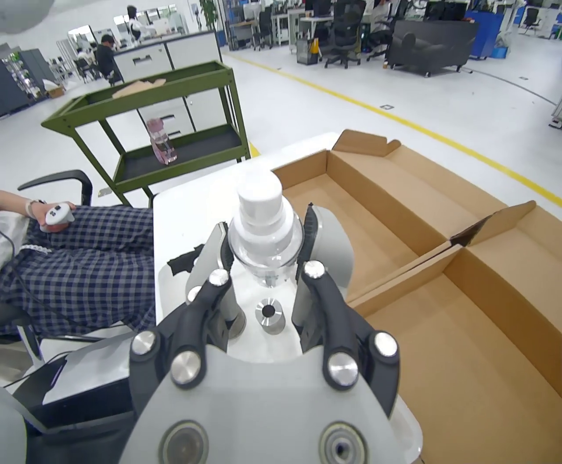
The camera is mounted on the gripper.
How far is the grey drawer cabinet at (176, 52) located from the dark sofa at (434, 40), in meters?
Approx. 2.664 m
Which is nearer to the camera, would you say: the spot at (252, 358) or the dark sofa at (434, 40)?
The spot at (252, 358)
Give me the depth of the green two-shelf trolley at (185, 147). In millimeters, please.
Approx. 1153 mm
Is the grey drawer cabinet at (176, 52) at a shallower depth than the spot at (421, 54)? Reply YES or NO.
YES
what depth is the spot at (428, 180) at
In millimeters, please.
Approx. 472 mm
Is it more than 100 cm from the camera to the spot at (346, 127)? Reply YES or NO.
YES
